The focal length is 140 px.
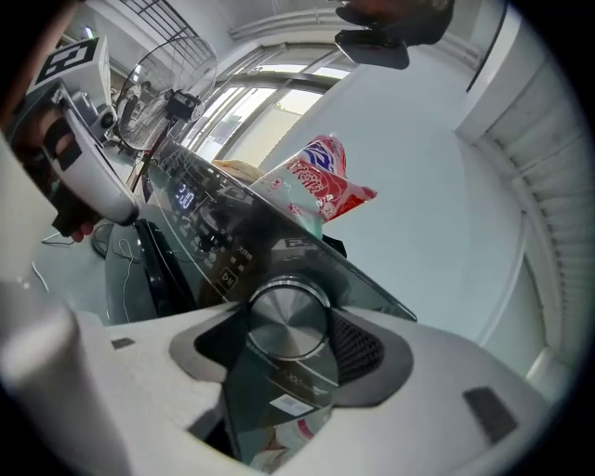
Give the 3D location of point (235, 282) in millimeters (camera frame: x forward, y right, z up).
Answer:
(127, -53, -43)

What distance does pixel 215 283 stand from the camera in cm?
12.9

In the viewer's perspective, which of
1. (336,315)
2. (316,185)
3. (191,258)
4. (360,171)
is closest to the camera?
(336,315)

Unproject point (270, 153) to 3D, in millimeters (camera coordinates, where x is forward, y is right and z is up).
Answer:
(1009, -169, 660)

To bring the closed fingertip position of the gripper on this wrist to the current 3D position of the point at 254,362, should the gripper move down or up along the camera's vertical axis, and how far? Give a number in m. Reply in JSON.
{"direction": "down", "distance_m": 0.073}

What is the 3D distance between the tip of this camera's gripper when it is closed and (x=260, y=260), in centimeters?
4.3

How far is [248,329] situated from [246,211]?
10.7cm

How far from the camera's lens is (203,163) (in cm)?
15.3

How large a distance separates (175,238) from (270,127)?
1849 millimetres

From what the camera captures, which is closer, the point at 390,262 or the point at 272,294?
the point at 272,294

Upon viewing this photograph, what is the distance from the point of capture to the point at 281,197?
210 mm

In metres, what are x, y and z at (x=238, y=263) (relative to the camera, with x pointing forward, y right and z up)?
(0.128, -0.050, -0.025)

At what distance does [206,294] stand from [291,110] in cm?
204.9

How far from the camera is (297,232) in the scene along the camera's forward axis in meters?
0.12

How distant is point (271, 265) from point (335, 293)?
0.06 metres

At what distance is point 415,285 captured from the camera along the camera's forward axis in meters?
0.69

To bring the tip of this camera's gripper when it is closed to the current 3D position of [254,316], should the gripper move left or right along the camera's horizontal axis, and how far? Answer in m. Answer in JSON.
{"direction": "left", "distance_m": 0.024}

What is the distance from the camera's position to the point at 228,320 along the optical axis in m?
0.08

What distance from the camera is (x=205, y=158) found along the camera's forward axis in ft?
5.64

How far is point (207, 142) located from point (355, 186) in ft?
8.18

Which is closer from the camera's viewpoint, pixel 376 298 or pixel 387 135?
pixel 376 298

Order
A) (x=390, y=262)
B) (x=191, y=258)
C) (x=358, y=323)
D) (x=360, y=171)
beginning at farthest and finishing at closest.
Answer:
1. (x=360, y=171)
2. (x=390, y=262)
3. (x=191, y=258)
4. (x=358, y=323)

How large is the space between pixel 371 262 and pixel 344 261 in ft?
2.65

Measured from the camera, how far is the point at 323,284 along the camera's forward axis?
11.8 cm

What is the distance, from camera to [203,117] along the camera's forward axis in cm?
183.1

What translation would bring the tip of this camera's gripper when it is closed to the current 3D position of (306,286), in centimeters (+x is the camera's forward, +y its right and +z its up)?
(0.0, 1.9, 1.4)
